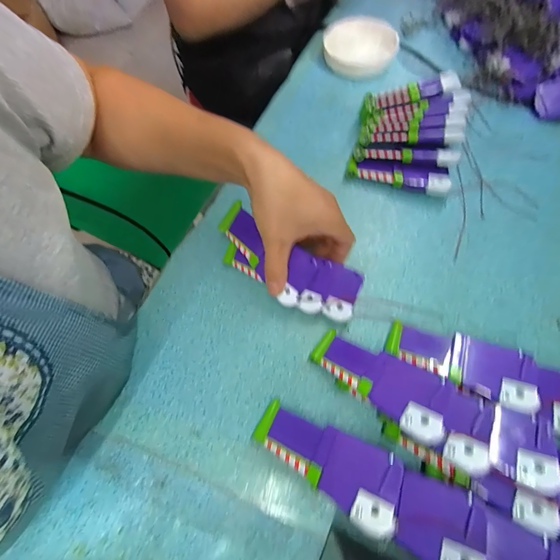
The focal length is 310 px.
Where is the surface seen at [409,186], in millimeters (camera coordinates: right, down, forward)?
(154, -112, 374)

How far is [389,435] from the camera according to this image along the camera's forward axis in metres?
0.27

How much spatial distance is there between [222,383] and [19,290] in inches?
7.04

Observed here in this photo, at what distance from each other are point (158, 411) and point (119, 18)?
256.4 centimetres

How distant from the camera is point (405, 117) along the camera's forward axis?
0.39 m

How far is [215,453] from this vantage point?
27.4 centimetres

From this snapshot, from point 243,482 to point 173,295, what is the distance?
0.19 meters

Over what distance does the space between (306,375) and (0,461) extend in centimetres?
21.9

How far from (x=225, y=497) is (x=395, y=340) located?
0.20 meters

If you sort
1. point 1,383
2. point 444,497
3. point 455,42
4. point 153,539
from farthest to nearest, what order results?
point 455,42, point 153,539, point 444,497, point 1,383

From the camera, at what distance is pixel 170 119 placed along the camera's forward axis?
0.28 meters

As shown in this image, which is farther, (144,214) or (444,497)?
(144,214)

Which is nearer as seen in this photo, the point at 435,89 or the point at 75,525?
the point at 75,525

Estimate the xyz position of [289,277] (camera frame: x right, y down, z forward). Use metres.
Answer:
(0.009, -0.002, 0.297)

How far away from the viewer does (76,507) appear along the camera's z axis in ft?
0.84

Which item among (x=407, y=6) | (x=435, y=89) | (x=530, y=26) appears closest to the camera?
(x=435, y=89)

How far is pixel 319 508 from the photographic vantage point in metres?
0.26

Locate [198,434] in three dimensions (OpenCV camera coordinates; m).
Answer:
(-0.073, 0.138, 0.281)

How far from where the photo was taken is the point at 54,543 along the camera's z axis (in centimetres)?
24.9

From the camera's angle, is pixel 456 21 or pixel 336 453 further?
pixel 456 21

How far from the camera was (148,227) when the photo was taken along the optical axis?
442 mm

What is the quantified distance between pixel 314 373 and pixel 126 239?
0.32 m

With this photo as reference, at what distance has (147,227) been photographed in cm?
44.2
